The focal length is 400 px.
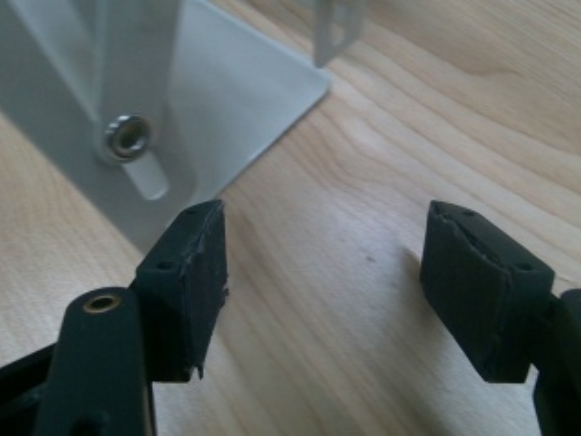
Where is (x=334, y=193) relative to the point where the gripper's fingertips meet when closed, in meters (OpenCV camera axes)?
(0.004, -0.014, 0.008)

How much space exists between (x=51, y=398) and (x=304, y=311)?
0.066 metres

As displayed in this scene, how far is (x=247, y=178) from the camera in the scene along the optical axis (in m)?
0.124

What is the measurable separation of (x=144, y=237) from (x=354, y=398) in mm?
73

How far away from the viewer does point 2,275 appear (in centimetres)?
11.2

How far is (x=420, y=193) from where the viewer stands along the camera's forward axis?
0.119 meters

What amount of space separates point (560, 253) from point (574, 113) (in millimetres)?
54

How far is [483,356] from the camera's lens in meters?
0.072

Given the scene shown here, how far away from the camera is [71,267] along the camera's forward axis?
0.369 ft

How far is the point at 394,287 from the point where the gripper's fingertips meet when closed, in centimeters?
2.3

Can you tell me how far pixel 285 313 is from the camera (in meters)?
0.105

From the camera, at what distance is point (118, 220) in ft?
0.390

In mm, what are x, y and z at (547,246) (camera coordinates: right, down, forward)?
(73, 8, 111)

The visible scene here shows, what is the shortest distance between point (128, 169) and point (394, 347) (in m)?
0.096

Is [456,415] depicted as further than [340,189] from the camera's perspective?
No

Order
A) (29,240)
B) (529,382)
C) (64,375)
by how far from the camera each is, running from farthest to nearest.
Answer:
(29,240) > (529,382) > (64,375)

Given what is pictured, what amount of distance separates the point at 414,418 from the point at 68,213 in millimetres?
113

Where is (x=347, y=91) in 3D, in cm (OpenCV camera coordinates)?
(2.0, -4.4, 13.8)

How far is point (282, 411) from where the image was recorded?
95 millimetres

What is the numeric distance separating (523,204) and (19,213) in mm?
153

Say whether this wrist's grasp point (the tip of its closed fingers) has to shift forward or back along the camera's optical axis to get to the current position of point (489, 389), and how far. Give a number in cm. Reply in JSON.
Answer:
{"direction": "back", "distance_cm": 1.7}

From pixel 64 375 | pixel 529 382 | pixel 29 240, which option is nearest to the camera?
pixel 64 375

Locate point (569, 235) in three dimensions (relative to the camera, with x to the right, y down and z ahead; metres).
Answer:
(0.080, 0.005, 0.112)

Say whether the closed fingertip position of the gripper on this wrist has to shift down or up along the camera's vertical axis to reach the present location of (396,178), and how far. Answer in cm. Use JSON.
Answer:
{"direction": "up", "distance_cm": 1.9}

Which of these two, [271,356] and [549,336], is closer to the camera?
[549,336]

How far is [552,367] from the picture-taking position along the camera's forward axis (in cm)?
6.4

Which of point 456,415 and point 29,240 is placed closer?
point 456,415
